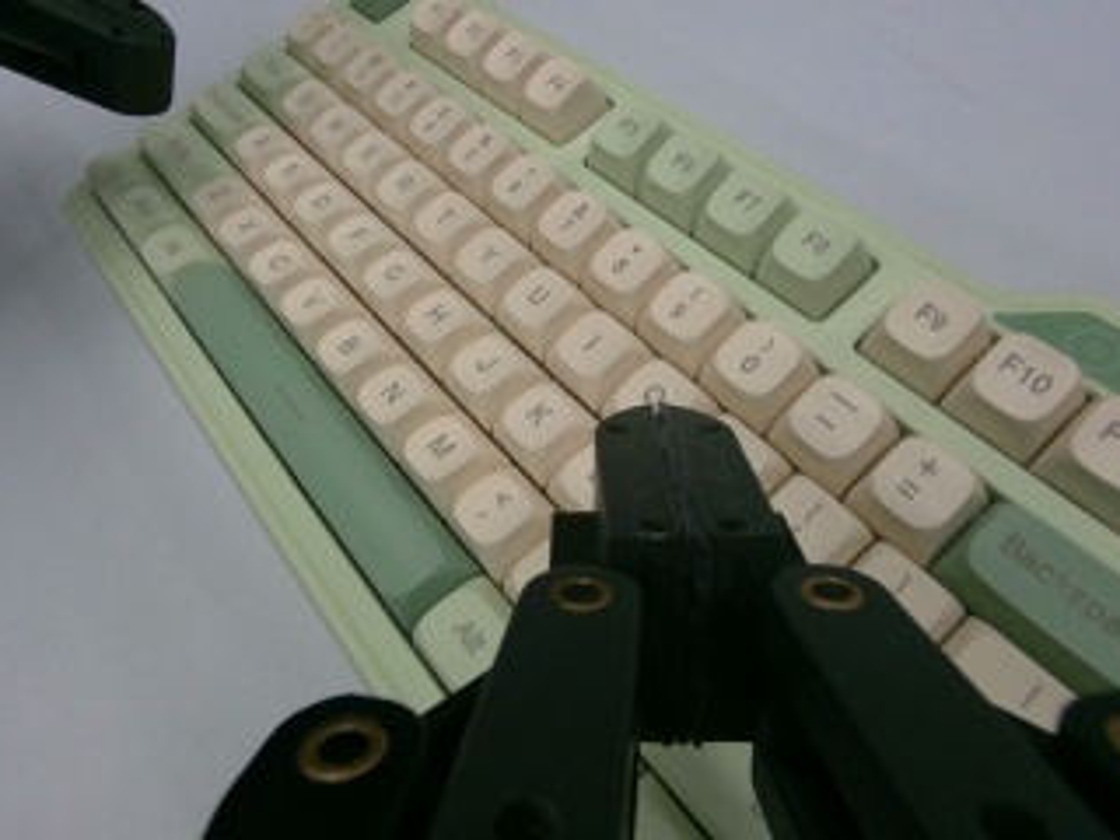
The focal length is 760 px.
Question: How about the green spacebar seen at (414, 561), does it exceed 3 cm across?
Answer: no

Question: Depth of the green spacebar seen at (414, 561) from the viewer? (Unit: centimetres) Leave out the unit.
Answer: 14.5

